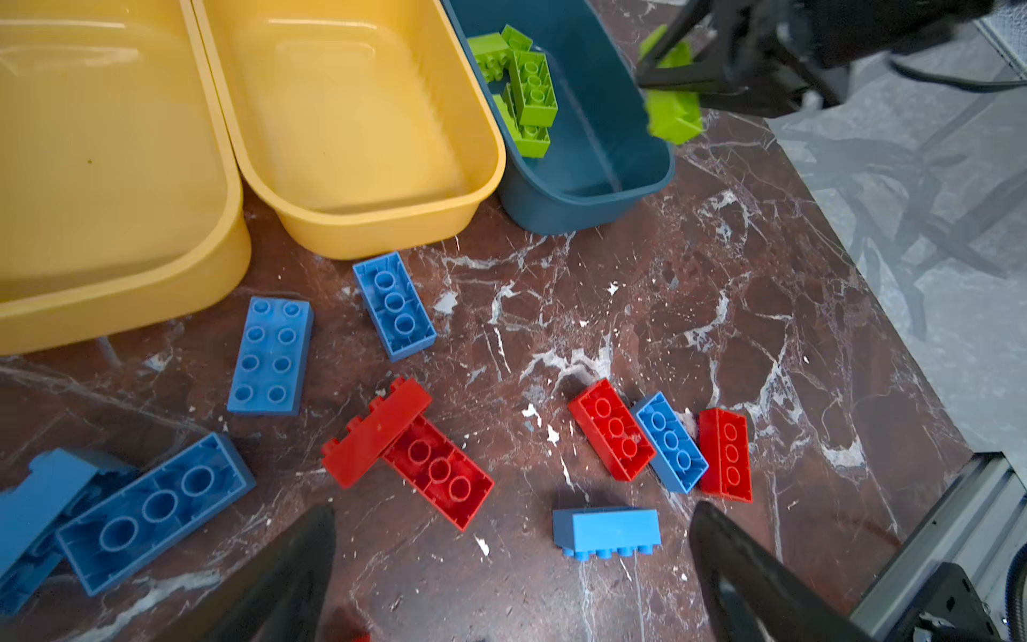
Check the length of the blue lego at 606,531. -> 70 millimeters
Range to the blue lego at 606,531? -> 228 millimeters
